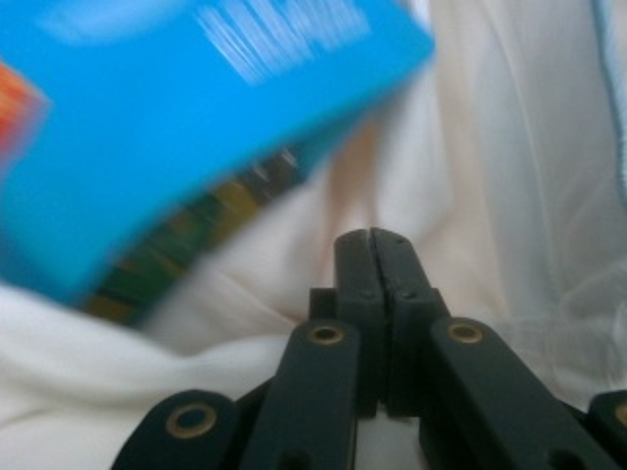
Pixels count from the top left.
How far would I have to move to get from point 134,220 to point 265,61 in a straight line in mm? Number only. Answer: 43
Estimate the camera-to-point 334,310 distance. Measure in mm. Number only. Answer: 83
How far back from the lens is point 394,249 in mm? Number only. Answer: 93
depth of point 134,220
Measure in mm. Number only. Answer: 76
